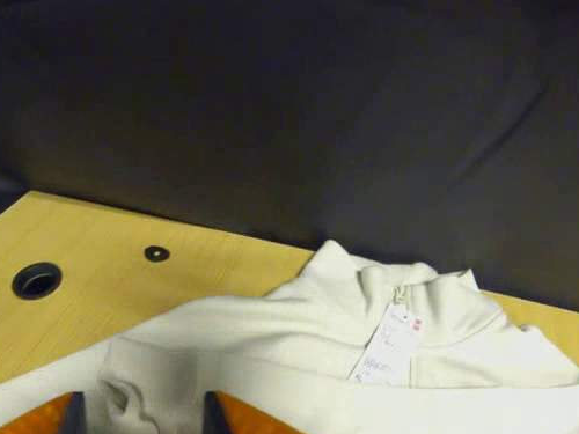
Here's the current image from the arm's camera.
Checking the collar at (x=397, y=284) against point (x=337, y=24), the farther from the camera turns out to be the collar at (x=397, y=284).
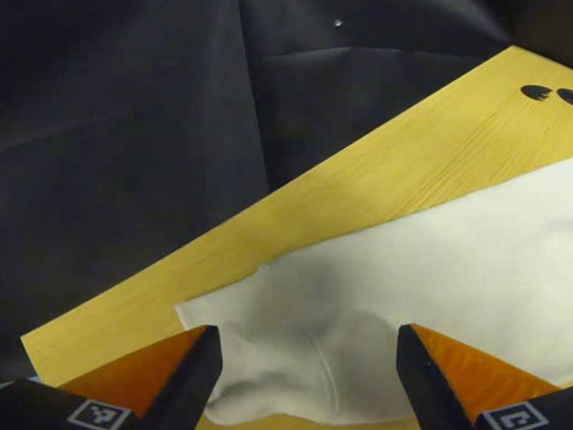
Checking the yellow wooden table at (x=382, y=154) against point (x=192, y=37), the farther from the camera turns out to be point (x=192, y=37).
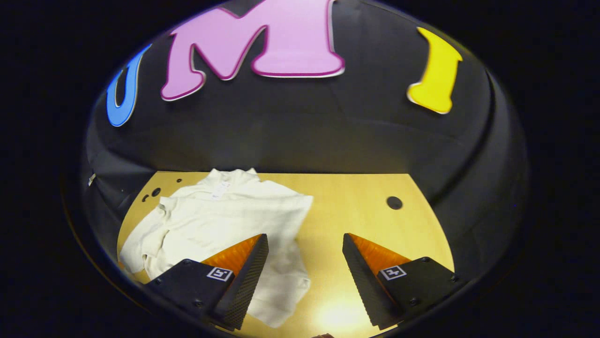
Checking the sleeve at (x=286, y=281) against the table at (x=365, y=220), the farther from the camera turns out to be the table.
